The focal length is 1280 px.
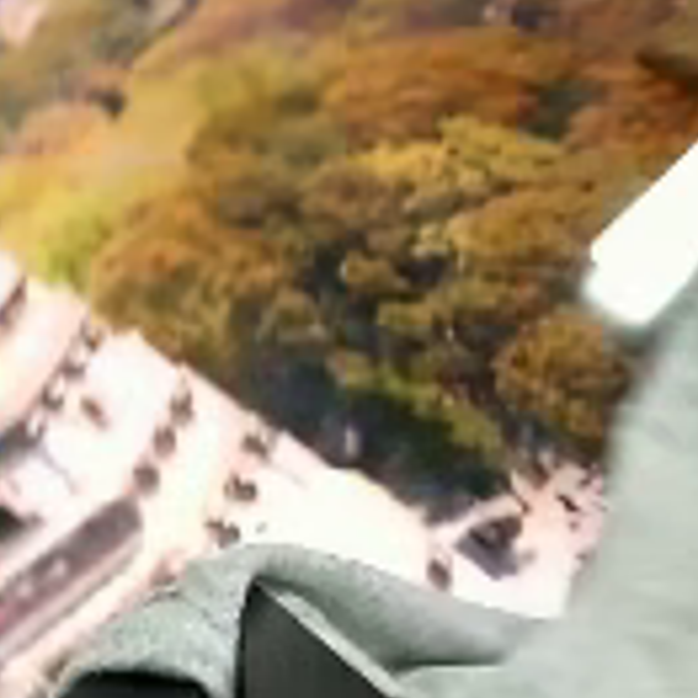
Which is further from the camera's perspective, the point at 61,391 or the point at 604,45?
the point at 604,45

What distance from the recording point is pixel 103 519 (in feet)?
2.280

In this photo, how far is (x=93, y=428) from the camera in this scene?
2.380 ft

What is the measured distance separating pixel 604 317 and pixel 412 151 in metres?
0.176

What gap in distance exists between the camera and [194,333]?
30.66 inches

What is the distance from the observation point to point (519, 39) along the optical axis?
97.9cm

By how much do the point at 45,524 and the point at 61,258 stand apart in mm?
190

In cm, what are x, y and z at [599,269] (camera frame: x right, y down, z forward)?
(16.2, -5.1, 85.8)

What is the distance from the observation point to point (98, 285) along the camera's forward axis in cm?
78.9

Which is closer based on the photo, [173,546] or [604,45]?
[173,546]

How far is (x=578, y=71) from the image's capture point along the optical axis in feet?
3.178

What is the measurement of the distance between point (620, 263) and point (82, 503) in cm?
38.9

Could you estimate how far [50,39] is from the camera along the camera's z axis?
2.984ft

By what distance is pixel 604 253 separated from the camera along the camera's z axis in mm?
866

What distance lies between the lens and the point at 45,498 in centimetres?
69.6

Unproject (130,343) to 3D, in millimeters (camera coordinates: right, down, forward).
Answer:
(-132, -4, 766)

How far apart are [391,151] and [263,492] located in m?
0.287

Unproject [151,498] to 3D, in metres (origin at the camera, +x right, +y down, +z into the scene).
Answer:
(-0.110, 0.083, 0.707)

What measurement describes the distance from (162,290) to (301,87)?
0.208 meters

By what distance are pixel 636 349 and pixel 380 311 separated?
6.40 inches
